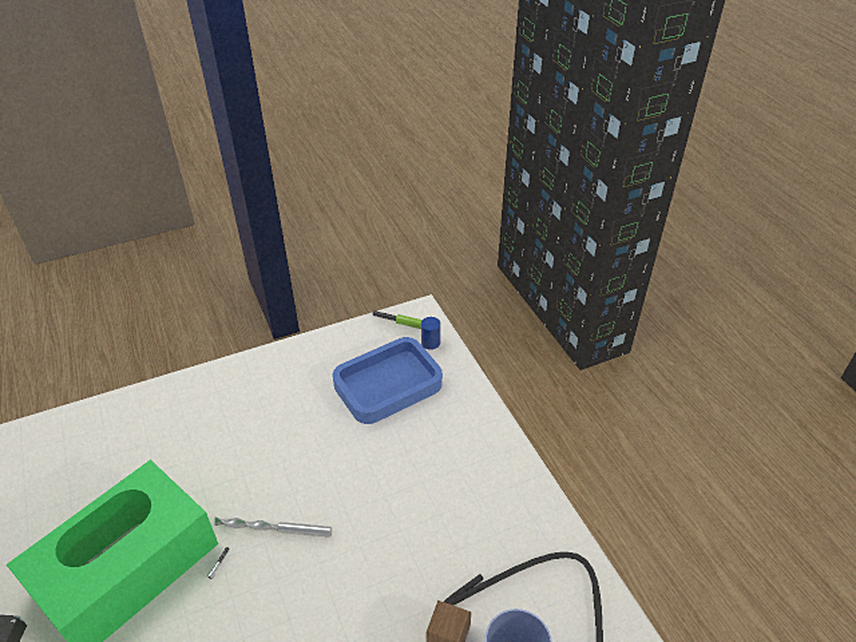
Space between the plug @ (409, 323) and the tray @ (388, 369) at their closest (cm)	3.0
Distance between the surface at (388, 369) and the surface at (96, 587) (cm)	35.2
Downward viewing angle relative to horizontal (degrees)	44
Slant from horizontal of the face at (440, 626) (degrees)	0
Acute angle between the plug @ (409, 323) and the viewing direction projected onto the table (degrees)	71
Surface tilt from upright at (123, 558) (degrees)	90
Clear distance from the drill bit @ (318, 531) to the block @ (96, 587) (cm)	0.9
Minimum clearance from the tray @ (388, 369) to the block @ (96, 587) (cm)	18.0
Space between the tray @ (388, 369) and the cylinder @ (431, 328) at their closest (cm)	0.9
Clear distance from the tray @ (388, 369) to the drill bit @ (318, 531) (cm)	12.3
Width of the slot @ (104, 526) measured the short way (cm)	4.1
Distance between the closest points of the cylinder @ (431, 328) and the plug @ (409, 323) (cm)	0.8
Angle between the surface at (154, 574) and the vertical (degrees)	0
